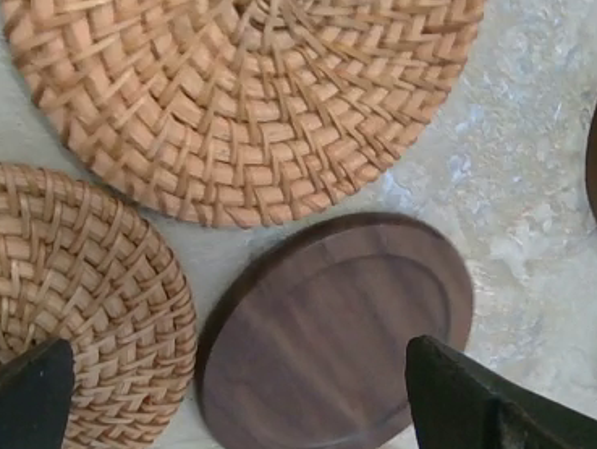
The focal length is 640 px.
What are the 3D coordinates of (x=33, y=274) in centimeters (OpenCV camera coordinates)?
(-5.8, 1.1, 13.4)

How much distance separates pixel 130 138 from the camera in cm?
13.2

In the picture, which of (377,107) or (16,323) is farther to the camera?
(377,107)

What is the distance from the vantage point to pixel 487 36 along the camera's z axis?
0.552 feet

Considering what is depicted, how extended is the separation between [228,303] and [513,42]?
0.100 metres

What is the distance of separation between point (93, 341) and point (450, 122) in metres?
0.108

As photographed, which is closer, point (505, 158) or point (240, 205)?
point (240, 205)

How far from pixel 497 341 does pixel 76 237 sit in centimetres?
15.3

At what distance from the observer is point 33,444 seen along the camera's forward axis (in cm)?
11.5

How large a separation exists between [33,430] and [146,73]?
0.243 ft

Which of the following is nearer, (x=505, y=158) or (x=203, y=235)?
(x=203, y=235)

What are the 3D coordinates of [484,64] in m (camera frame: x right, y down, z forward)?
(0.047, -0.041, 0.172)

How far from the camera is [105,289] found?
141 millimetres

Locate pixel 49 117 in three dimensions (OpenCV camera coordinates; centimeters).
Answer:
(-4.9, -2.1, 12.4)

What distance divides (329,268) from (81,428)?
0.254 ft

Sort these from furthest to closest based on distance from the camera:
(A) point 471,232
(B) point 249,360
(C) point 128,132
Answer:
(A) point 471,232 > (B) point 249,360 > (C) point 128,132

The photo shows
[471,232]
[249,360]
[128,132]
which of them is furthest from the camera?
[471,232]

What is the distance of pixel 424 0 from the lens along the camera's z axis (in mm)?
150

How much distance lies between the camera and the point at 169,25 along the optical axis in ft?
0.421

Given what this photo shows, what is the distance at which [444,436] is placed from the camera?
122mm

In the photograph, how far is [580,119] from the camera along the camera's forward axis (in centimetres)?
19.5

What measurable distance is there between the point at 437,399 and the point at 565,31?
0.356 feet

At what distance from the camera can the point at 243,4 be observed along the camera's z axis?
134mm
